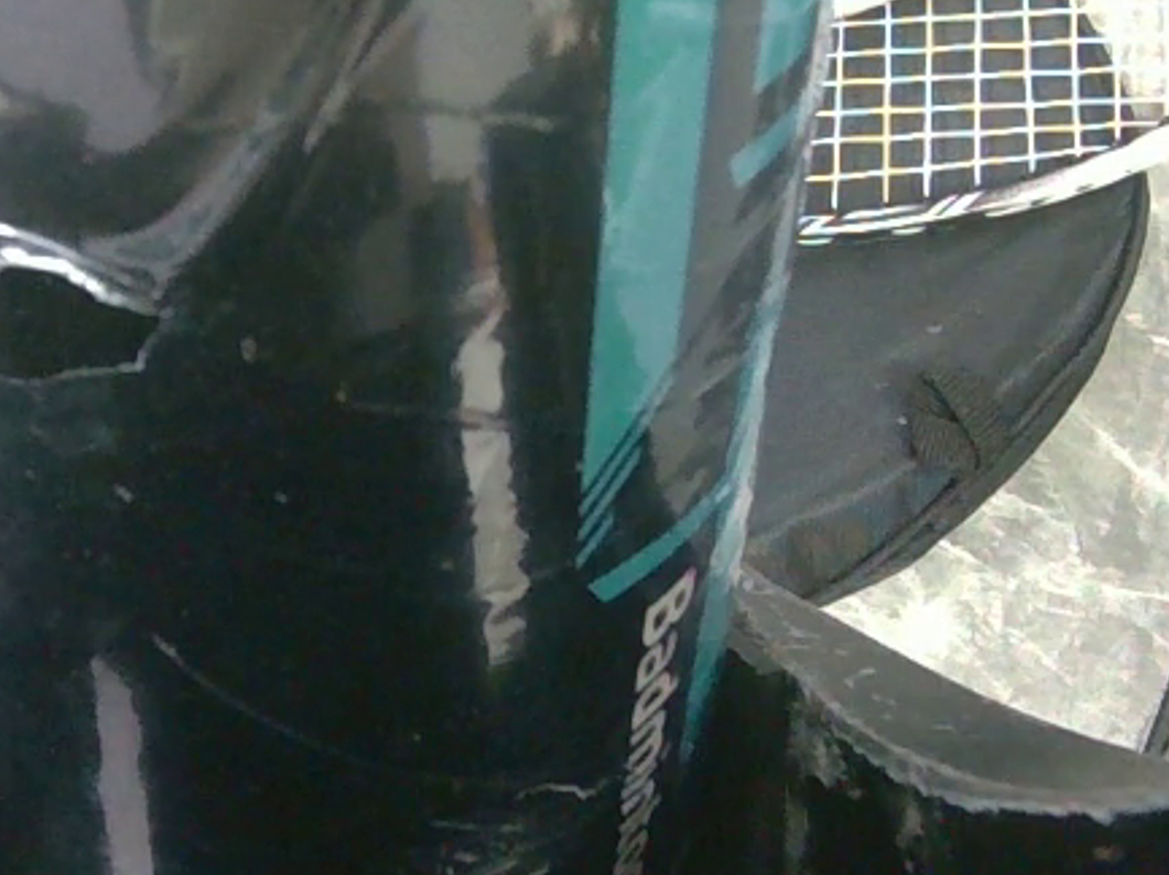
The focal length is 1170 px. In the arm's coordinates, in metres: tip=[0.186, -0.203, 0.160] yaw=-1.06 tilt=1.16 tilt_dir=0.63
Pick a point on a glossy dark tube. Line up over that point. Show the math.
Glossy dark tube: pixel (268, 28)
Where the gripper would land: (365, 508)
Gap right in the picture ≈ 0.026 m (as if seen from straight overhead; perspective puts the point's pixel left of the landing spot)
Gap up in the picture ≈ 0.007 m
Picture right, in the arm's axes = (cos(yaw), sin(yaw)) = (cos(-1.06), sin(-1.06)) = (0.489, -0.872)
Picture up, in the arm's axes = (-sin(yaw), cos(yaw)) = (0.872, 0.489)
Move = gap right * picture right + gap up * picture up = 0.026 * (0.489, -0.872) + 0.007 * (0.872, 0.489) = (0.019, -0.019) m
New position = tip + move = (0.186, -0.203) + (0.019, -0.019) = (0.205, -0.222) m
Distance to move = sqrt(0.019^2 + (-0.019)^2) = 0.027 m
Lined up before the move (within 0.02 m)? 0.027 >= 0.02, so no
